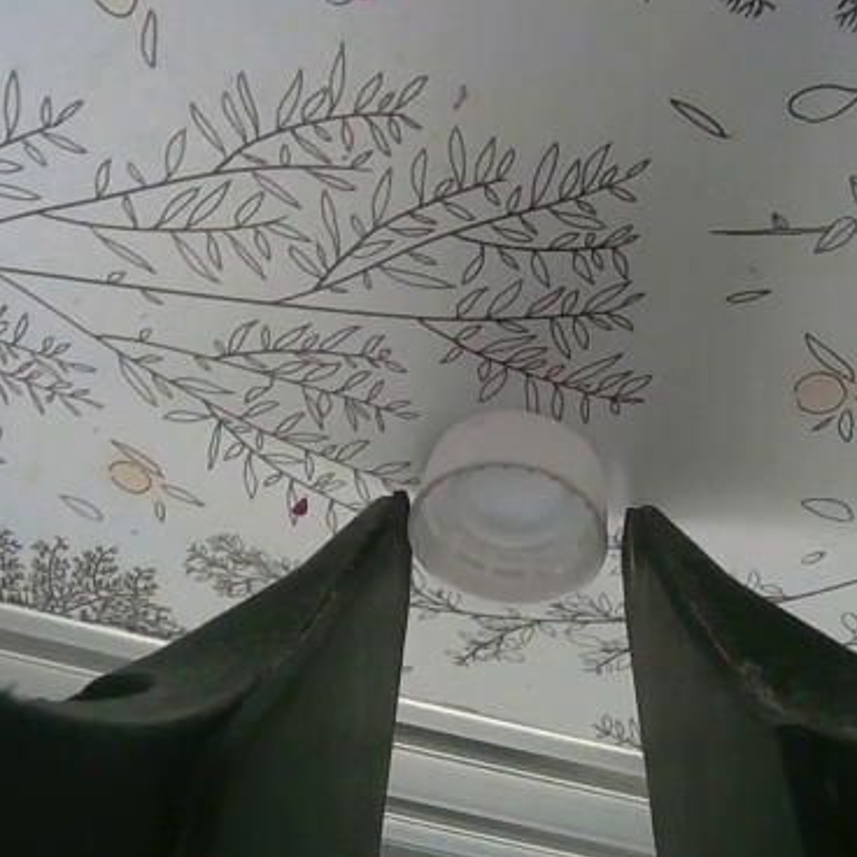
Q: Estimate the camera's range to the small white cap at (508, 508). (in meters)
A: Somewhere near 0.143 meters.
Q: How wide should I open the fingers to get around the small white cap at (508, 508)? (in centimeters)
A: Maybe 3.1 centimeters.
